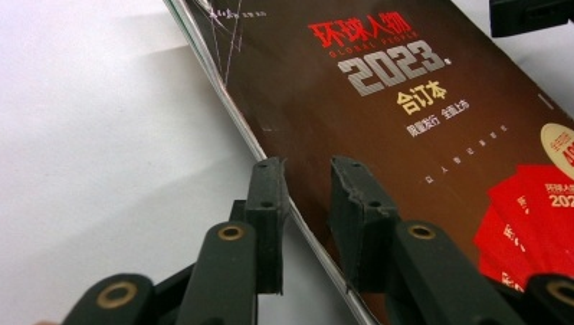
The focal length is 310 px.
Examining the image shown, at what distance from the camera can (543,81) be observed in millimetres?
272

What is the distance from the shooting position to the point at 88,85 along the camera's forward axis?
0.138 m

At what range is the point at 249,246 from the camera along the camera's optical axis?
6.4 centimetres

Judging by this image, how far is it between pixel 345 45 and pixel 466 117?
0.078m

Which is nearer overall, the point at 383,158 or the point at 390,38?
the point at 383,158

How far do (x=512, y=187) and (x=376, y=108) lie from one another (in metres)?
0.080

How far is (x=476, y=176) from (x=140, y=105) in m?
0.164

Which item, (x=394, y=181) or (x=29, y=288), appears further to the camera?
(x=394, y=181)

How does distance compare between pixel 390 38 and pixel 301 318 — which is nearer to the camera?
pixel 301 318

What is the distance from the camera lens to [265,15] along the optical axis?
15.8cm

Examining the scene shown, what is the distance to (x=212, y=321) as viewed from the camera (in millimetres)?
47

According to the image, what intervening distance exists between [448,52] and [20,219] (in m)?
0.234

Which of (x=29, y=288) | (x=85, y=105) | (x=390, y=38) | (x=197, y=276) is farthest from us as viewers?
(x=390, y=38)

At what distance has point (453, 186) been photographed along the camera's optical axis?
14.5cm

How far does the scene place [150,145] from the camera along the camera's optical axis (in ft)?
0.440

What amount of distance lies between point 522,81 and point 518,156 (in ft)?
0.240

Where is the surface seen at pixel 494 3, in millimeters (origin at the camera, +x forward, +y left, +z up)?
(234, -155, 119)

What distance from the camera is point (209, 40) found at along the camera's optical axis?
0.132m

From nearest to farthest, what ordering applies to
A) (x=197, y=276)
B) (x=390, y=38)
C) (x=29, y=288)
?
(x=197, y=276), (x=29, y=288), (x=390, y=38)

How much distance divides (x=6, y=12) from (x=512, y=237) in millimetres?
255

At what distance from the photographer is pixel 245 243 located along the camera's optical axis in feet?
0.211

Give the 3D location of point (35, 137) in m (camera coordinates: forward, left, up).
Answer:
(0.121, 0.100, 0.010)

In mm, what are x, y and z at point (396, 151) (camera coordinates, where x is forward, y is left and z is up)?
(144, -50, 5)
